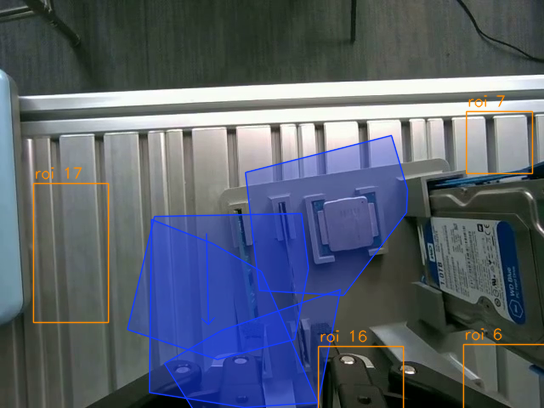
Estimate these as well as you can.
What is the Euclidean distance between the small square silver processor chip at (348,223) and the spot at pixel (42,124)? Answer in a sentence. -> The small square silver processor chip at (348,223) and the spot at pixel (42,124) are 0.283 metres apart.
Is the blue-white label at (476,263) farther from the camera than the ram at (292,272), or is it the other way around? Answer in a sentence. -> Depth comparison of the blue-white label at (476,263) and the ram at (292,272): the farther is the ram.
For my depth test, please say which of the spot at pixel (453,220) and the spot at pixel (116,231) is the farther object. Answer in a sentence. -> Out of the spot at pixel (453,220) and the spot at pixel (116,231), the one further from the camera is the spot at pixel (116,231).
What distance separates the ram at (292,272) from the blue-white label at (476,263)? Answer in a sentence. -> distance from the ram at (292,272) to the blue-white label at (476,263) is roughly 0.135 metres
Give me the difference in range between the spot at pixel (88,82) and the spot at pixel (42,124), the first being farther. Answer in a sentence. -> The spot at pixel (88,82) is more remote from the camera than the spot at pixel (42,124) by 0.823 metres.
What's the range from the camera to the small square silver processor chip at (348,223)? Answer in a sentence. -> The depth of the small square silver processor chip at (348,223) is 0.283 metres.
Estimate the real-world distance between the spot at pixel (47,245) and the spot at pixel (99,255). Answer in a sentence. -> Going straight from the spot at pixel (47,245) to the spot at pixel (99,255) covers 0.047 metres.
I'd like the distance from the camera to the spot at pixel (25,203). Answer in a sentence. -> The range from the camera to the spot at pixel (25,203) is 0.292 metres.
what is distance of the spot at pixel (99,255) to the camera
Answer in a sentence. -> Relative to the camera, the spot at pixel (99,255) sits at a depth of 0.294 metres.
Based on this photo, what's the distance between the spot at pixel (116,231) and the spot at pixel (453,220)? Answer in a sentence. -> The spot at pixel (116,231) and the spot at pixel (453,220) are 0.273 metres apart.
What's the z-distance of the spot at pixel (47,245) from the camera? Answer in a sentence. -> The distance from the camera to the spot at pixel (47,245) is 0.294 metres.
